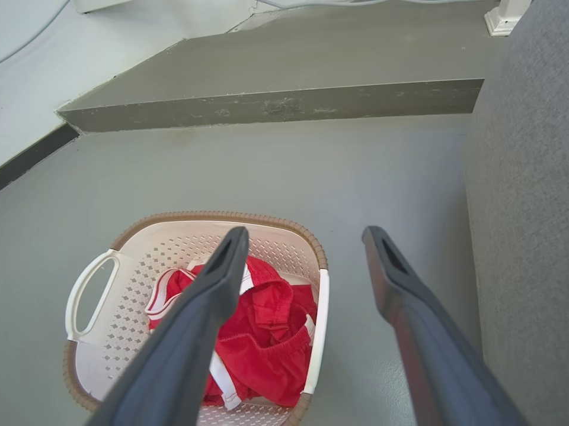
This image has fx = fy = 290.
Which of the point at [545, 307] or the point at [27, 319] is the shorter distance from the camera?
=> the point at [545, 307]
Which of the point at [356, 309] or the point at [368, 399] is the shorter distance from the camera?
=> the point at [368, 399]
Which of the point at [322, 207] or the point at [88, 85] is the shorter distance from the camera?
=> the point at [322, 207]
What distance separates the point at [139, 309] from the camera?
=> 42.2 centimetres
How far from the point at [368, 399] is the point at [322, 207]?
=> 28.4 centimetres
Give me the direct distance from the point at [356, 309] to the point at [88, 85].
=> 83.6 centimetres
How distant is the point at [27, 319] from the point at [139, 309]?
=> 30.7 centimetres
